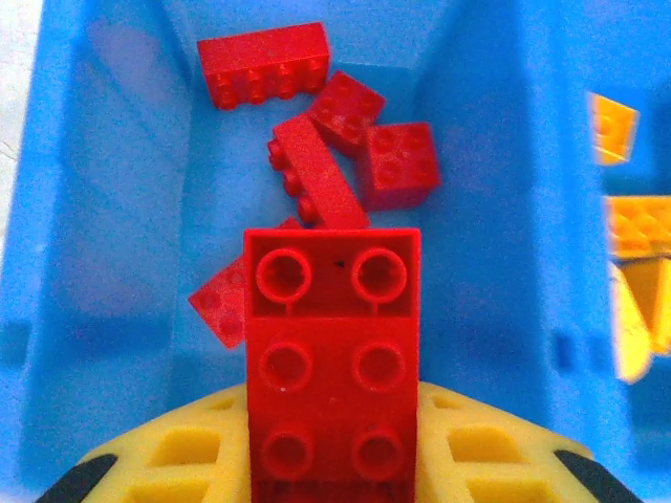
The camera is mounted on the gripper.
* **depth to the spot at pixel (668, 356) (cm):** 23
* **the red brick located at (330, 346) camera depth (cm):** 7
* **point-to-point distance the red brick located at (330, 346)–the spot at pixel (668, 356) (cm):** 25
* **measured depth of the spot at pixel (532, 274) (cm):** 12
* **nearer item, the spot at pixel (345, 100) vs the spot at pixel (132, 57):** spot at pixel (132, 57)
